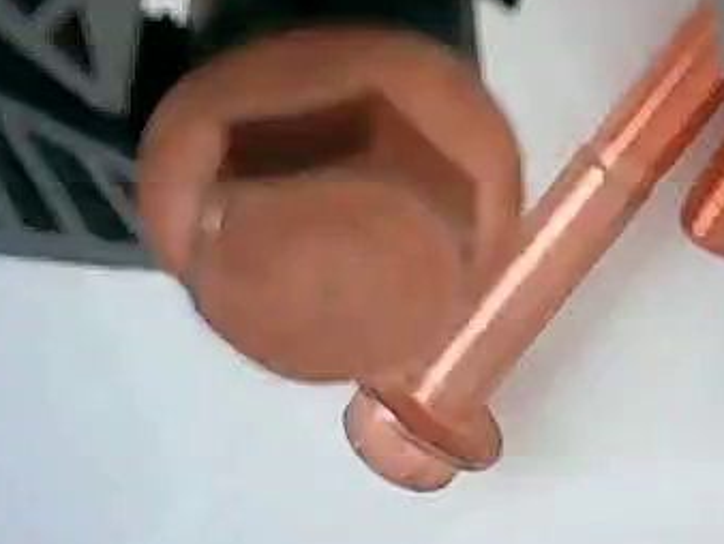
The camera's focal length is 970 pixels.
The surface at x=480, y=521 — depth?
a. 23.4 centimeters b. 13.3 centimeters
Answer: a.
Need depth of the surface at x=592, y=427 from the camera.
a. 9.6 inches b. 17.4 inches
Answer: a.
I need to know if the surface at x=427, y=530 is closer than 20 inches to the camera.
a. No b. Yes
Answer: b.
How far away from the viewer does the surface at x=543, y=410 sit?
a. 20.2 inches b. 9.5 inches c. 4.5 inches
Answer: b.
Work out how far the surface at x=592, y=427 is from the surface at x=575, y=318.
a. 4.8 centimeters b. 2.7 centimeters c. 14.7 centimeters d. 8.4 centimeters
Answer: b.
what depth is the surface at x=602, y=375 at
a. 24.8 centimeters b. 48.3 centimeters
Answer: a.
